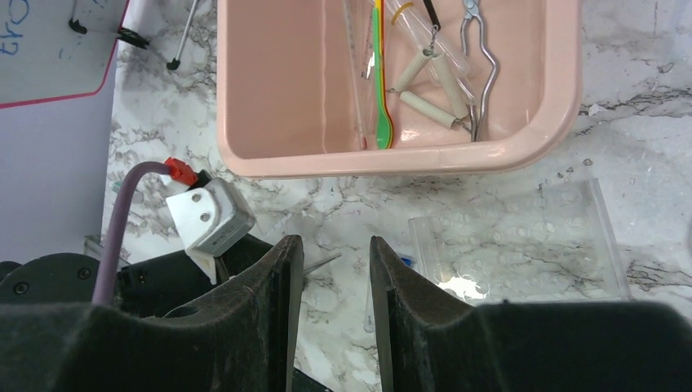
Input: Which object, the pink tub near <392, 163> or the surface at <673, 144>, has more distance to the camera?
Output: The surface at <673, 144> is more distant.
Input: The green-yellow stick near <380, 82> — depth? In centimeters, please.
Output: 31.9 cm from the camera.
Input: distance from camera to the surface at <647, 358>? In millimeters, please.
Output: About 31 mm.
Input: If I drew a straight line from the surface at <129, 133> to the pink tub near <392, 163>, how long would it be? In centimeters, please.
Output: About 59.4 cm apart.
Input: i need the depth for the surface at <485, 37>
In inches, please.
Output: Roughly 11.2 in from the viewpoint.
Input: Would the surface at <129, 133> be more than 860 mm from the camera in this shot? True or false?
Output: False.
